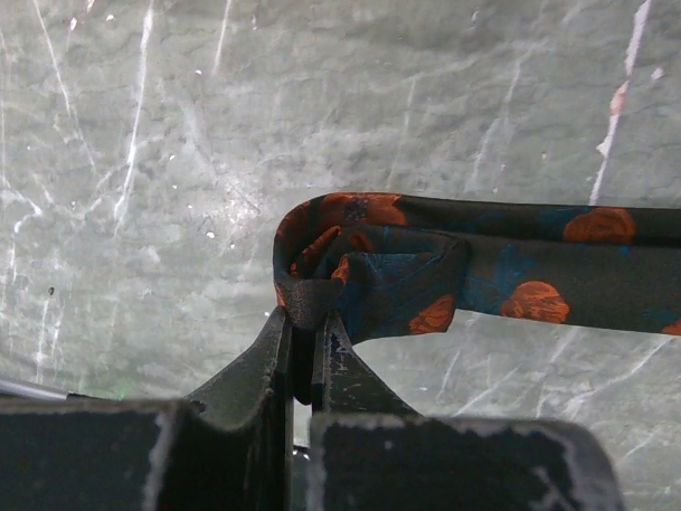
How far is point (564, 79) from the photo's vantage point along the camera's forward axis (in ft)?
0.515

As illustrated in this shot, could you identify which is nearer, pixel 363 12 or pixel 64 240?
pixel 363 12

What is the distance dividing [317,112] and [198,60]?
0.164 feet

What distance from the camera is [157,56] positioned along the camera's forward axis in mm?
186

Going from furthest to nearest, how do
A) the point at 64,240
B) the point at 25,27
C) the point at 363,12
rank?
the point at 64,240 > the point at 25,27 > the point at 363,12

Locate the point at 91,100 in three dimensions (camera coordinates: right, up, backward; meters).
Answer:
(-0.105, 0.065, -0.201)

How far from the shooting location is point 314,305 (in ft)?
0.425

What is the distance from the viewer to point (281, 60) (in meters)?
0.176

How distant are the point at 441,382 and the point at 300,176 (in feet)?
0.365

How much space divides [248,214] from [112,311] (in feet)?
0.338

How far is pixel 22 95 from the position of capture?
208mm

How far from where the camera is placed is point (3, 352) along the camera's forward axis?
0.942ft

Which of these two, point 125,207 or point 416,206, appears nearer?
point 416,206

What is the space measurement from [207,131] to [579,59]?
13.6cm

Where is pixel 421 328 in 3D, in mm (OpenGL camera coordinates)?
(30, -27, -180)

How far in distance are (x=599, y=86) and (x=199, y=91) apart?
0.466 feet

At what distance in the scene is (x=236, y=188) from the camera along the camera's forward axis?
202mm

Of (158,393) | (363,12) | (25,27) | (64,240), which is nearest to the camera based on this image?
(363,12)

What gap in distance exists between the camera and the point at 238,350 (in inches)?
9.42

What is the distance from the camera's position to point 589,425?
20.8 cm

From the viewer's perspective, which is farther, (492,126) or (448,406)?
(448,406)

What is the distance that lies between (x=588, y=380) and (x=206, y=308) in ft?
0.568

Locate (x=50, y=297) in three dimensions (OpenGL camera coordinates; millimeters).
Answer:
(-157, -23, -256)
